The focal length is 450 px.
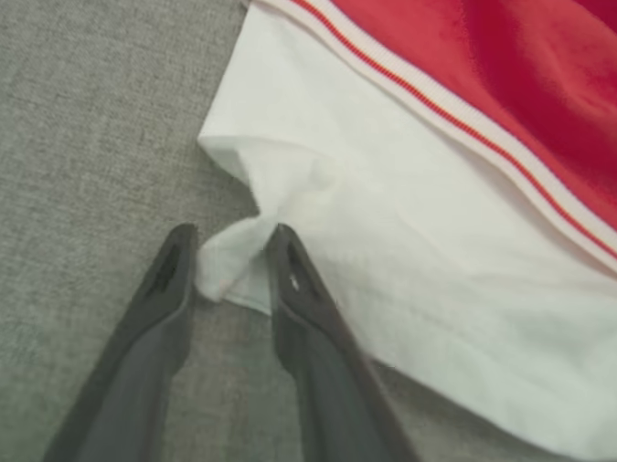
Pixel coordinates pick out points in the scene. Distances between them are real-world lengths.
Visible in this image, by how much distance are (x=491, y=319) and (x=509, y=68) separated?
0.09 meters

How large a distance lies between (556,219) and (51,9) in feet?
0.50

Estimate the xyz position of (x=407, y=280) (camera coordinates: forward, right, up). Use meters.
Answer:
(0.108, 0.022, -0.011)

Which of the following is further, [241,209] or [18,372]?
[241,209]

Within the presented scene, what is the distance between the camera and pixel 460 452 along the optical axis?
10.8 centimetres

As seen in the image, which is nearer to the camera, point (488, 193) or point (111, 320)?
point (111, 320)

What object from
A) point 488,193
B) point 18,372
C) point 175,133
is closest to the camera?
point 18,372

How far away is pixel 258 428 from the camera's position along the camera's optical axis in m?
0.09

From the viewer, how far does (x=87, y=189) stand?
0.305ft

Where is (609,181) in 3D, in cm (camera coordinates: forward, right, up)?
(14.8, 8.8, 1.5)

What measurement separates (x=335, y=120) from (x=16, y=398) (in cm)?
10.3

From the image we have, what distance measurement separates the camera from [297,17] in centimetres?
13.5

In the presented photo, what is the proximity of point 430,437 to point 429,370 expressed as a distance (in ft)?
0.05

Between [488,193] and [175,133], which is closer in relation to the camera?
[175,133]

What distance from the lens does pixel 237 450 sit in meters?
0.09

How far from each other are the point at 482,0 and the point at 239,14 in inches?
3.34

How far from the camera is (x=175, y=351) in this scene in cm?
7.3

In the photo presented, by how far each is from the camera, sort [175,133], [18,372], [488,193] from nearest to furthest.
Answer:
[18,372]
[175,133]
[488,193]

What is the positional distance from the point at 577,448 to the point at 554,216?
59mm

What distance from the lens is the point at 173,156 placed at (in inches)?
4.13

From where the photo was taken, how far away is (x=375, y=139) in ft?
0.43

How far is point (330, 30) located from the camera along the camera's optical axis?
138 millimetres

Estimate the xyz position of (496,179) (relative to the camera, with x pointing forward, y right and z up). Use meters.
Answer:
(0.140, 0.053, 0.015)
